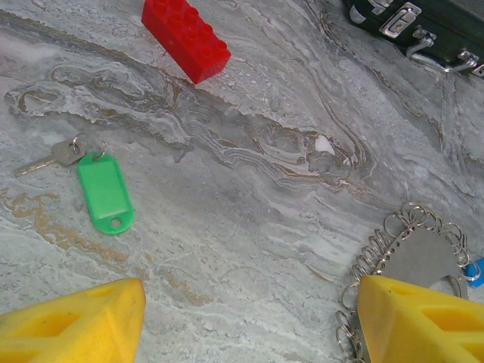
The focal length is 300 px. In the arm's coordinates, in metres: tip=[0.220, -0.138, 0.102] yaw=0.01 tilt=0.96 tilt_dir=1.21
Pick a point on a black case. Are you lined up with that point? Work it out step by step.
Black case: at (444, 35)
Spot straight below the gripper: (176, 303)
Error right in the picture: about 0.293 m
Error up in the picture: about 0.313 m
Picture right, in the arm's axes = (cos(yaw), sin(yaw)) = (cos(0.01), sin(0.01)) = (1.000, 0.010)
Picture up, in the arm's axes = (-sin(yaw), cos(yaw)) = (-0.010, 1.000)
Move = error right * picture right + error up * picture up = 0.293 * (1.000, 0.010) + 0.313 * (-0.010, 1.000) = (0.290, 0.316) m
Target = tip + move = (0.220, -0.138) + (0.290, 0.316) = (0.510, 0.178) m
Length of the move = sqrt(0.290^2 + 0.316^2) = 0.429 m
Lined up (within 0.02 m)? 0.429 >= 0.02, so no
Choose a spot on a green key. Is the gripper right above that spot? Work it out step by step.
Green key: at (110, 207)
Spot straight below the gripper: (176, 303)
Error right in the picture: about -0.044 m
Error up in the picture: about 0.048 m
Picture right, in the arm's axes = (cos(yaw), sin(yaw)) = (cos(0.01), sin(0.01)) = (1.000, 0.010)
Picture up, in the arm's axes = (-sin(yaw), cos(yaw)) = (-0.010, 1.000)
Move = error right * picture right + error up * picture up = -0.044 * (1.000, 0.010) + 0.048 * (-0.010, 1.000) = (-0.044, 0.048) m
Target = tip + move = (0.220, -0.138) + (-0.044, 0.048) = (0.176, -0.090) m
Length of the move = sqrt((-0.044)^2 + 0.048^2) = 0.065 m
Lined up (within 0.02 m)? 0.065 >= 0.02, so no
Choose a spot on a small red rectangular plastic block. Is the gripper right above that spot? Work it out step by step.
Small red rectangular plastic block: at (175, 23)
Spot straight below the gripper: (176, 303)
Error right in the picture: about -0.026 m
Error up in the picture: about 0.180 m
Picture right, in the arm's axes = (cos(yaw), sin(yaw)) = (cos(0.01), sin(0.01)) = (1.000, 0.010)
Picture up, in the arm's axes = (-sin(yaw), cos(yaw)) = (-0.010, 1.000)
Move = error right * picture right + error up * picture up = -0.026 * (1.000, 0.010) + 0.180 * (-0.010, 1.000) = (-0.028, 0.180) m
Target = tip + move = (0.220, -0.138) + (-0.028, 0.180) = (0.192, 0.042) m
Length of the move = sqrt((-0.028)^2 + 0.180^2) = 0.182 m
Lined up (within 0.02 m)? 0.182 >= 0.02, so no
